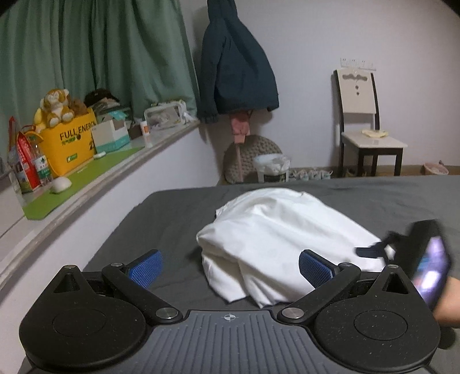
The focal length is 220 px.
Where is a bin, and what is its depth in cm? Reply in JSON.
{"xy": [272, 167], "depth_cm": 138.4}
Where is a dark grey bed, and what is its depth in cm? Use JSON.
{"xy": [161, 219], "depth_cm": 58.4}
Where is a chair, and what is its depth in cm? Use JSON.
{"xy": [356, 99], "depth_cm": 133.3}
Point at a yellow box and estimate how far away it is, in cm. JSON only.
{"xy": [69, 141], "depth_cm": 71.0}
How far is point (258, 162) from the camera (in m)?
1.464
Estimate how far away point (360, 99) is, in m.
1.324
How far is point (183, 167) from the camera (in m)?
1.090
